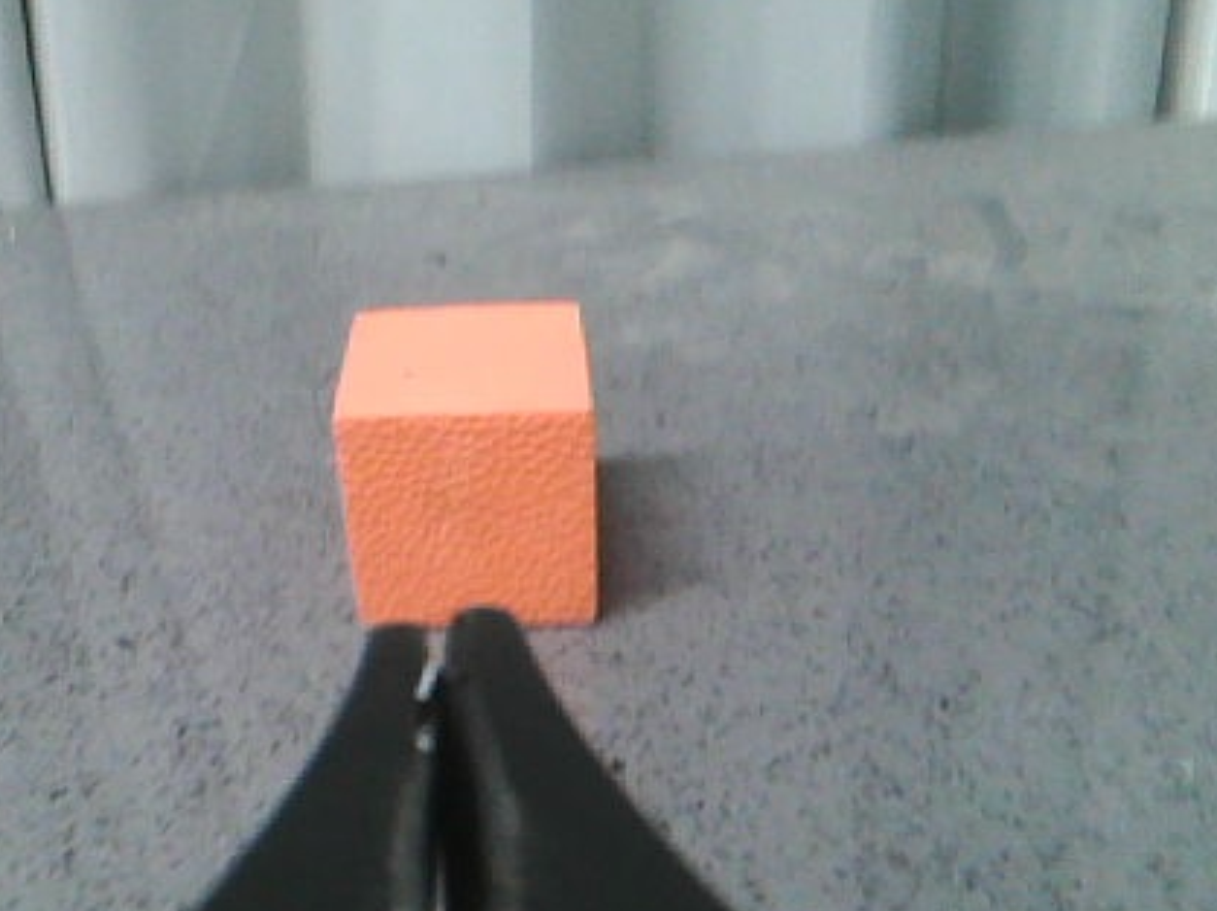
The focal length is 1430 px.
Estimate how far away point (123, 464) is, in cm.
43.8
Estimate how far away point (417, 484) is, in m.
0.332
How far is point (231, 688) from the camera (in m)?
0.334
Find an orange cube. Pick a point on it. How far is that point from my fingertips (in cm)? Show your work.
Where the fingertips would meet: pixel (472, 726), depth ≈ 11.7 cm
Orange cube: pixel (461, 397), depth ≈ 33.0 cm
Ahead = object depth - fingertip depth = 33.0 - 11.7 = 21.3 cm
Right of the fingertips ≈ 0.3 cm
Down from the fingertips ≈ -1.7 cm
Distance = √(ahead² + right² + down²) = √(21.3² + 0.3² + (-1.7)²) = 21.4 cm
